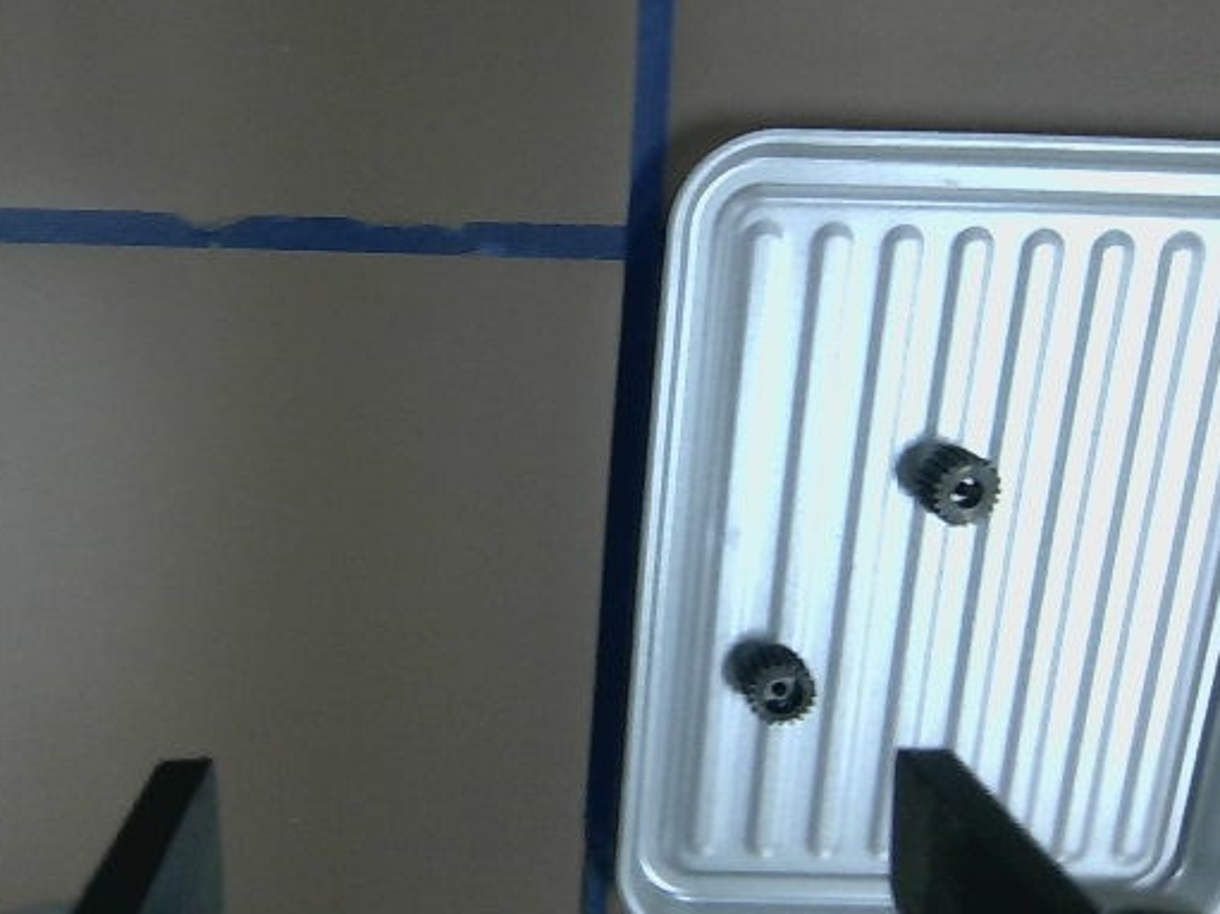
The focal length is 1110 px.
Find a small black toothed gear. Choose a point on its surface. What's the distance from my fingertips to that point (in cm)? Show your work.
Where the fingertips would meet: at (547, 779), depth ~ 16.0 cm
Small black toothed gear: at (956, 485), depth ~ 33.0 cm
Forward = object depth - fingertip depth = 33.0 - 16.0 = 17.0 cm
Right of the fingertips ~ 13.4 cm
Down from the fingertips ~ -2.6 cm
Distance = sqrt(forward**2 + right**2 + down**2) = sqrt(17.0**2 + 13.4**2 + (-2.6)**2) = 21.8 cm
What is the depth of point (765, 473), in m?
0.341
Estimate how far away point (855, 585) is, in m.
0.351
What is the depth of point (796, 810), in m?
0.370
